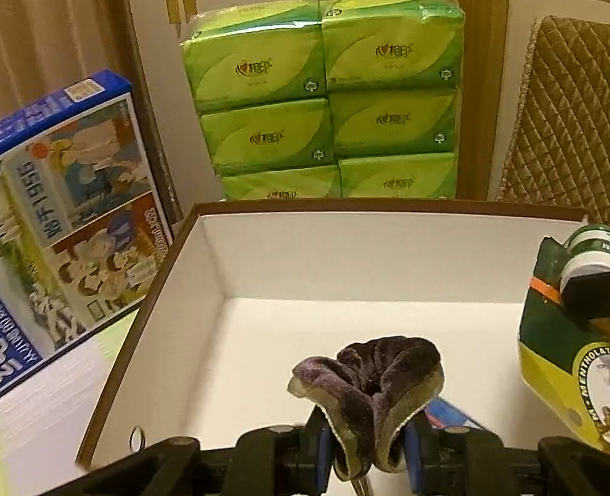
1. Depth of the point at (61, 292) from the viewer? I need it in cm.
40.6 cm.
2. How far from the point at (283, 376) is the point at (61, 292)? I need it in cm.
23.4 cm.
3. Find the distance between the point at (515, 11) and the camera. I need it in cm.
79.4 cm.
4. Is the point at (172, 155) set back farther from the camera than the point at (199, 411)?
Yes.
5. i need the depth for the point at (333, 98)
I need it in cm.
44.2 cm.
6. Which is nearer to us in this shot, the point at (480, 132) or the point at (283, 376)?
The point at (283, 376).
